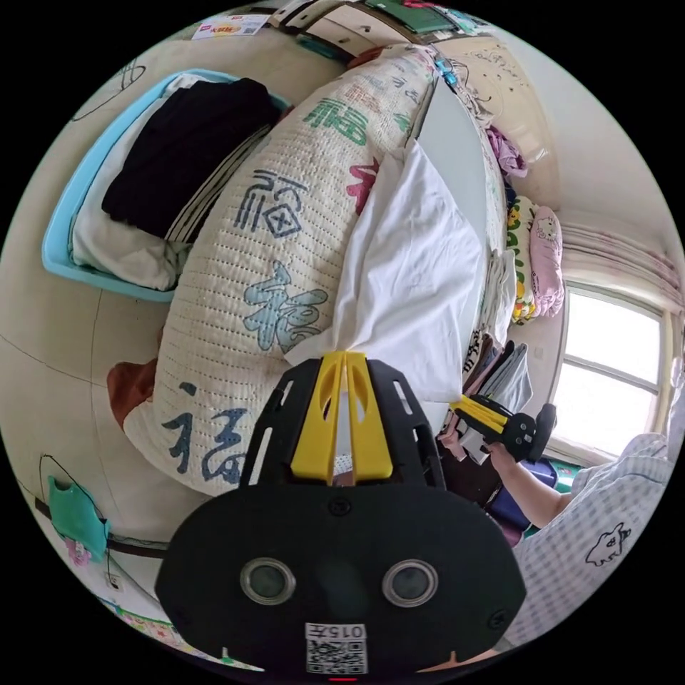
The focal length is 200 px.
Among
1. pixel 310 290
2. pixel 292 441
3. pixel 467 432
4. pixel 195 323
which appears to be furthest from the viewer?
pixel 467 432

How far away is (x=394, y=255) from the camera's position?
7.65 inches

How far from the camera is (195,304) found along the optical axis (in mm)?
121

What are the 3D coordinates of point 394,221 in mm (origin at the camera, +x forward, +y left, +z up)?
(197, -57, 145)

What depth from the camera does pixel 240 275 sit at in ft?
0.422

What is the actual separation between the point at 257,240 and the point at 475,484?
126.7 cm

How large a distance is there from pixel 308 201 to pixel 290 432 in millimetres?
172

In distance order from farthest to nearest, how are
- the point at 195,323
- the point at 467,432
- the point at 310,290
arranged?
the point at 467,432
the point at 310,290
the point at 195,323

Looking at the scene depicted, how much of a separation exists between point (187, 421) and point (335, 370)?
124 mm

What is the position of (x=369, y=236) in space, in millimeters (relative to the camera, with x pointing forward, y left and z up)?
(183, -26, 113)

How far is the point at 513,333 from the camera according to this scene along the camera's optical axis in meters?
1.250

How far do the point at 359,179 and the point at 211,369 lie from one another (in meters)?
0.228

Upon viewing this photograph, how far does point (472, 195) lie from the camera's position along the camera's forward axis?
36.4 cm

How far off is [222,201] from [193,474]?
234mm

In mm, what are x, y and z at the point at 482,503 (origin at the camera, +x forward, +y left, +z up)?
(710, -734, -814)

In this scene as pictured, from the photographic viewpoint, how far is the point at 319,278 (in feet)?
0.533

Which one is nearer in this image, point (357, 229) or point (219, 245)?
point (219, 245)

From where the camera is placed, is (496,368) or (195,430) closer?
(195,430)

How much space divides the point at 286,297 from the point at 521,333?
1791mm

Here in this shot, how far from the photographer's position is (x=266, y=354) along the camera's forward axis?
0.476 ft

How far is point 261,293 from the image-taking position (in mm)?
137

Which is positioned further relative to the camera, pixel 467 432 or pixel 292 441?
pixel 467 432

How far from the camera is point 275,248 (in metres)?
0.137
